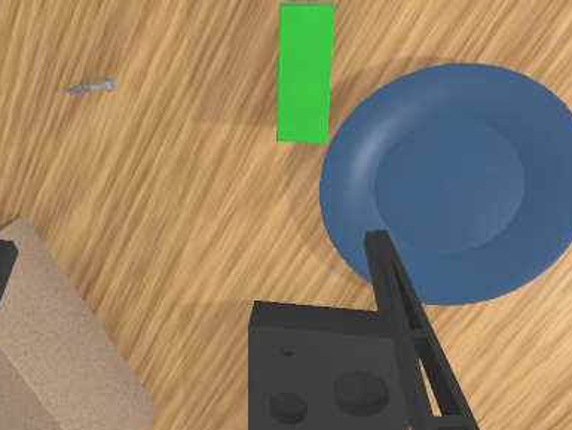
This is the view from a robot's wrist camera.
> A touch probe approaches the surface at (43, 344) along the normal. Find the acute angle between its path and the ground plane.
around 0 deg
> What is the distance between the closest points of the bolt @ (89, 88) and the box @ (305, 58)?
around 12.5 cm
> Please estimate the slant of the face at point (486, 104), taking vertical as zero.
around 72 deg
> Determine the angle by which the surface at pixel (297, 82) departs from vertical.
around 90 deg
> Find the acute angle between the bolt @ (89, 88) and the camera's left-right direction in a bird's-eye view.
around 10 deg
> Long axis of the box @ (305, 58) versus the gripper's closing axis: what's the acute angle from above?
around 88 deg
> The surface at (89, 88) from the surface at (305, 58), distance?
around 16.5 cm
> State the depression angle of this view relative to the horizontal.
around 64 deg
